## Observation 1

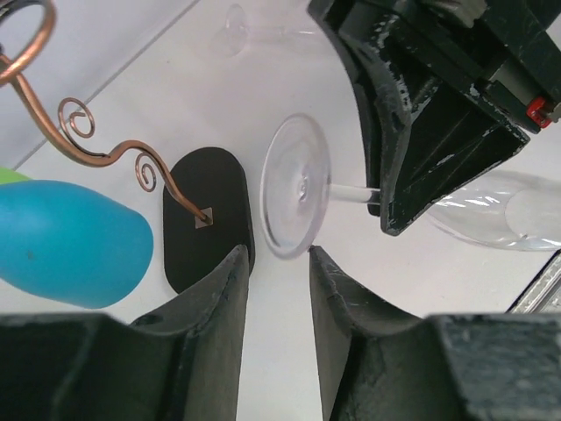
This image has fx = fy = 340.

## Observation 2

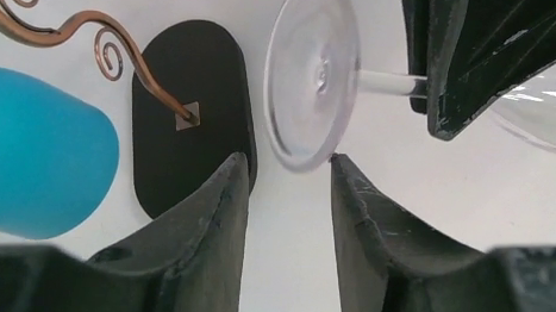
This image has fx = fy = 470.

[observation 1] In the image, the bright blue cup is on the left.
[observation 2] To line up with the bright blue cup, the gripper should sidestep left.
